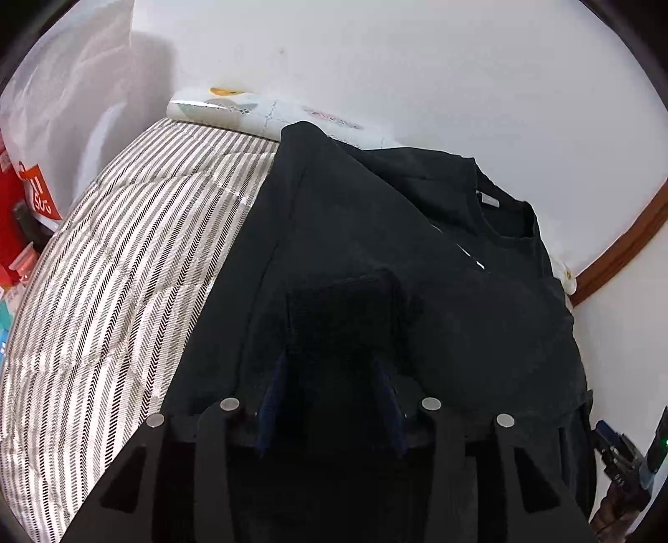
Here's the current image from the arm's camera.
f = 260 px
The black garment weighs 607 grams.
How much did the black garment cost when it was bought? Can't tell from the photo
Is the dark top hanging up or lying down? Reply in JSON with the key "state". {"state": "lying down"}
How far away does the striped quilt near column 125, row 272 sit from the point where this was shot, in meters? I'd estimate 0.115 m.
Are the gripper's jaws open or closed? Open
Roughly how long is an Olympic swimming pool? An Olympic swimming pool is 50 metres long.
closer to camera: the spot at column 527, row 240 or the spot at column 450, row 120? Looks like the spot at column 450, row 120.
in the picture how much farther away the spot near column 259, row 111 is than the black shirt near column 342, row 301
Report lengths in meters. Estimated 0.082 m.
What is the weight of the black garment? The black garment weighs 607 grams.
